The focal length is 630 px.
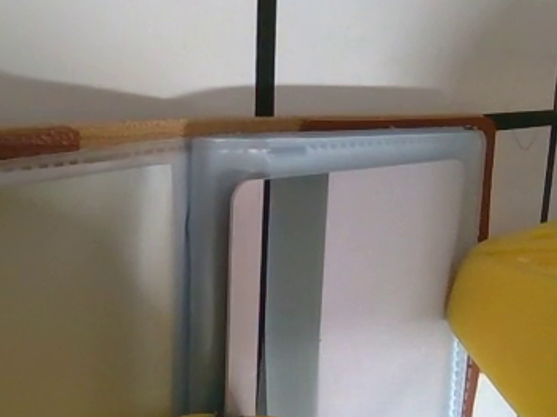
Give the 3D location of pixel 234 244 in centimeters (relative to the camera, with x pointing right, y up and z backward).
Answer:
(-0.6, -0.5, -8.9)

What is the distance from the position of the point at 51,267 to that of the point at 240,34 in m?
0.044

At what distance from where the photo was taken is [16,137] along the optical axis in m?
0.070

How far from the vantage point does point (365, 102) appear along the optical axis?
4.53 inches

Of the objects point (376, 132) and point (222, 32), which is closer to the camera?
point (222, 32)

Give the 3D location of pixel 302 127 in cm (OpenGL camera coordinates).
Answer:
(0.4, 1.3, -10.3)

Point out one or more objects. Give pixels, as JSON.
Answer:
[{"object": "grey-framed clear window", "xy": [351, 157]}]

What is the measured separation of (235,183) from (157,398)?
1.28 inches

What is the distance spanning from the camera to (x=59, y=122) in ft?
0.250

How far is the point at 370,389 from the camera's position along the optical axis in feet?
0.386

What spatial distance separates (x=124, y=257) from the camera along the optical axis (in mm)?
80

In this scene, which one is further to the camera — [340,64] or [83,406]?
[340,64]

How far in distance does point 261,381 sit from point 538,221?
104mm

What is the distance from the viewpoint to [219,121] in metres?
0.091

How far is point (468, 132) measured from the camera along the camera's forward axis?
5.03 inches

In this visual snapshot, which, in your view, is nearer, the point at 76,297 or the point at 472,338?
the point at 76,297

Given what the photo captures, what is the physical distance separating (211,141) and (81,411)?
4.0 cm

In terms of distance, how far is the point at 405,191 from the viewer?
0.117 m
